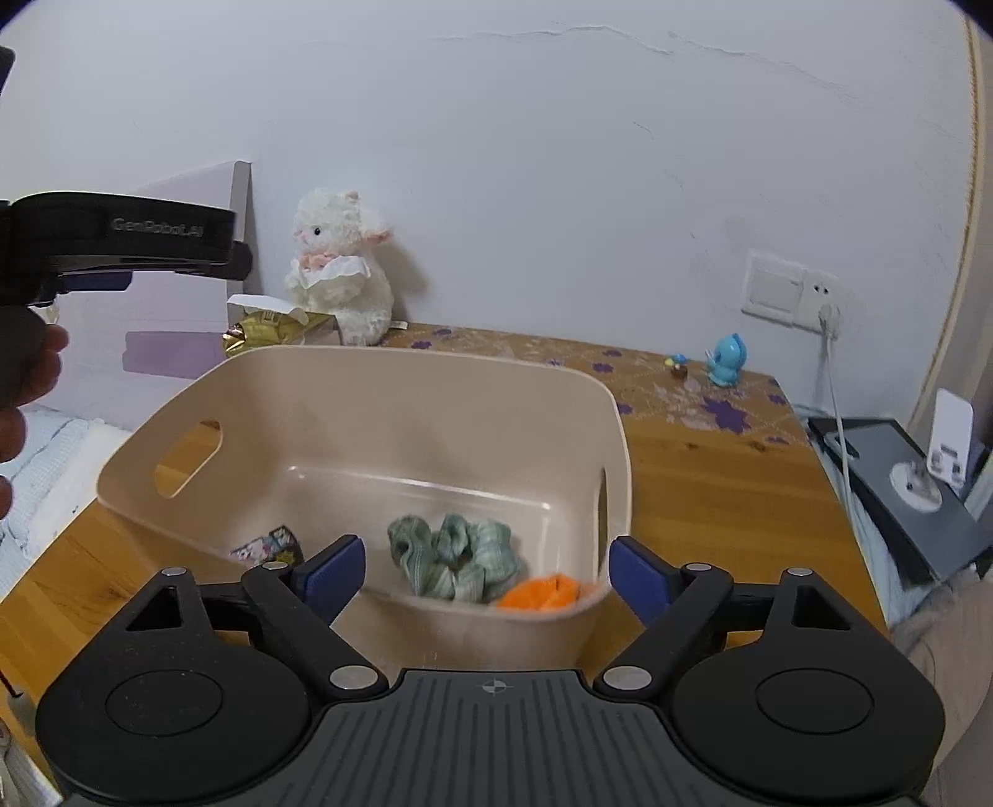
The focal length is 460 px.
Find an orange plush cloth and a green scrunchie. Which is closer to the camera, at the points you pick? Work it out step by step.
Orange plush cloth: at (543, 592), depth: about 26.5 cm
Green scrunchie: at (463, 562), depth: about 29.5 cm
Depths: 26.5 < 29.5
Closer: orange plush cloth
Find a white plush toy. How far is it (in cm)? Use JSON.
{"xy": [336, 275], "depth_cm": 54.5}
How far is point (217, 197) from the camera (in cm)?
59.0
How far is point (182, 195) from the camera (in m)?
0.60
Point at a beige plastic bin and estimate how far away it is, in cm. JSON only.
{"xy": [336, 441], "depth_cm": 37.5}
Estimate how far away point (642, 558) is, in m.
0.11
